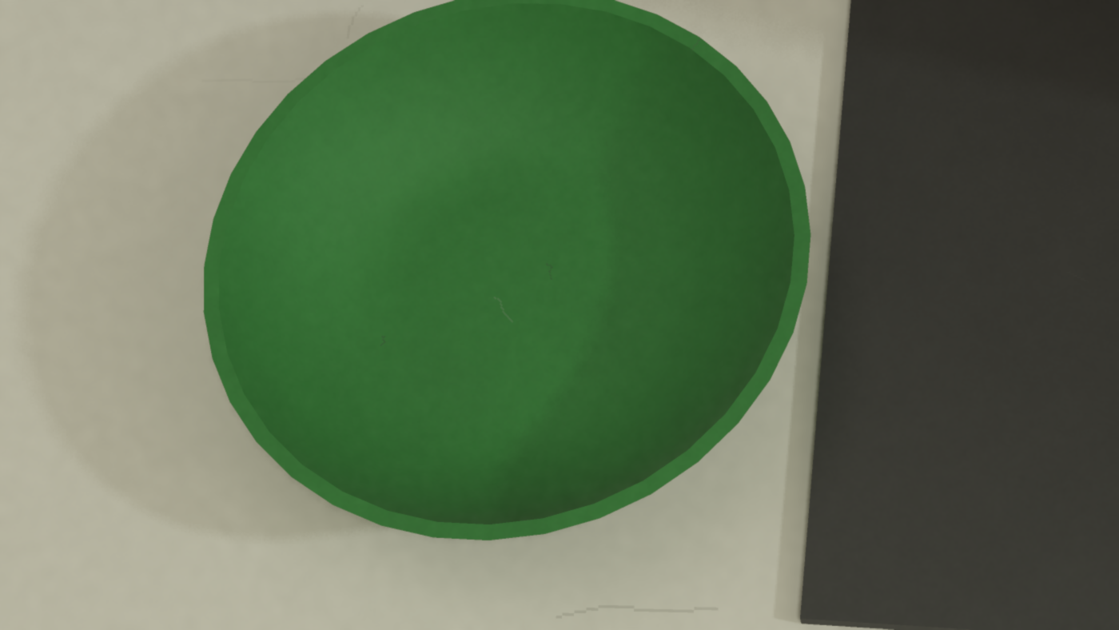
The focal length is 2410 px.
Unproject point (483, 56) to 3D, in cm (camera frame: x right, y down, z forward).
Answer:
(-1.5, -5.1, 47.7)

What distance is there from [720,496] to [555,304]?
0.166ft

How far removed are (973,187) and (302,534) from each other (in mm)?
144

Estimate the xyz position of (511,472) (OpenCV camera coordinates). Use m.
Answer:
(-0.009, 0.029, 0.448)

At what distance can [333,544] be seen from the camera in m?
0.455

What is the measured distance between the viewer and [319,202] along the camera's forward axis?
474 millimetres

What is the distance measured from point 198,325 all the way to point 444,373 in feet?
0.177

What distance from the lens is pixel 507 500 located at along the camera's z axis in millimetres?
439

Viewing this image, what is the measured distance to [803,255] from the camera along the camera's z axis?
0.437 meters

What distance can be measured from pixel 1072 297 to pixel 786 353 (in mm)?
54

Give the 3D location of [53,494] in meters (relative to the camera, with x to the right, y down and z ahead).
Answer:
(-0.099, 0.035, 0.469)

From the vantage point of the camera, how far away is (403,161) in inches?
18.90

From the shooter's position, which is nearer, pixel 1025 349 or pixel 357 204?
pixel 1025 349

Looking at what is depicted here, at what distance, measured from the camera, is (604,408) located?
1.487 feet

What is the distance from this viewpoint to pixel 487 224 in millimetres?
475

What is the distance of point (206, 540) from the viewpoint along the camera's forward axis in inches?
18.08

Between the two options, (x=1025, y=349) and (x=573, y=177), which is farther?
(x=573, y=177)

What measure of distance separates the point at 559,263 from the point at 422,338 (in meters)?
0.030

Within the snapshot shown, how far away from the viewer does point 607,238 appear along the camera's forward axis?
46.9 cm
